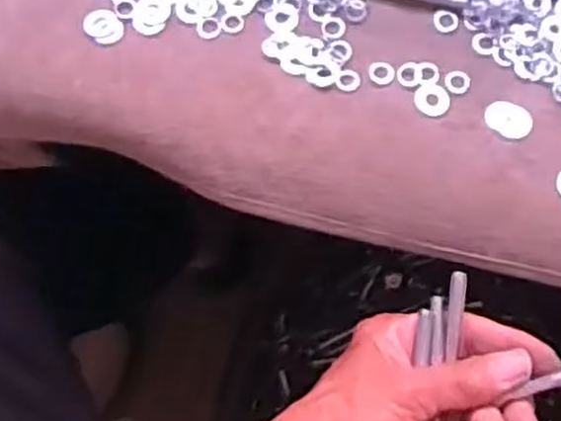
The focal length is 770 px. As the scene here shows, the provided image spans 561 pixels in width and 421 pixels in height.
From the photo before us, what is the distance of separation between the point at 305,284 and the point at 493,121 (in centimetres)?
35.3

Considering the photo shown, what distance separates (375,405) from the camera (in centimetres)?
32.2

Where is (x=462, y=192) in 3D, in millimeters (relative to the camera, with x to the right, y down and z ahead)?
(88, -9, 367)

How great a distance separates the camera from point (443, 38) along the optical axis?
39.0cm

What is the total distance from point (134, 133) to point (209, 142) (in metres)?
0.039

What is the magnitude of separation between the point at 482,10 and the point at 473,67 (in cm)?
3.3

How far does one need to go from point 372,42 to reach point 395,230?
9.9cm

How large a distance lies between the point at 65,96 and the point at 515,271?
9.40 inches

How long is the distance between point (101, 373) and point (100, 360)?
13 mm

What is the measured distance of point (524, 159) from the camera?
369 millimetres

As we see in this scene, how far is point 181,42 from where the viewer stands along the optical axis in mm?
395

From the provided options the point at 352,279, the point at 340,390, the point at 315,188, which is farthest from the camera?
the point at 352,279

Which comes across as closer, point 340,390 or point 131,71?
point 340,390

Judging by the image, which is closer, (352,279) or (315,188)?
(315,188)

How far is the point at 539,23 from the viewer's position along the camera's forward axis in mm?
387

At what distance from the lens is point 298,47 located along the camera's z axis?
1.285ft

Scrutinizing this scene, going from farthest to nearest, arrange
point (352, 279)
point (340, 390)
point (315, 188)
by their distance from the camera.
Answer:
point (352, 279) > point (315, 188) > point (340, 390)

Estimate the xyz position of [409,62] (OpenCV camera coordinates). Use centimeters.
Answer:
(6.6, -7.5, 38.5)

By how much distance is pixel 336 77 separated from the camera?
15.21 inches

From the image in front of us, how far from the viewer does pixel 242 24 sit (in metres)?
0.397

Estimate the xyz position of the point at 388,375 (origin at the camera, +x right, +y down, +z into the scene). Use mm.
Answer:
(47, 71, 333)

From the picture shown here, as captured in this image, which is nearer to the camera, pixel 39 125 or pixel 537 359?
pixel 537 359

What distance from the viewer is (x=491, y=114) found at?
37.7 centimetres
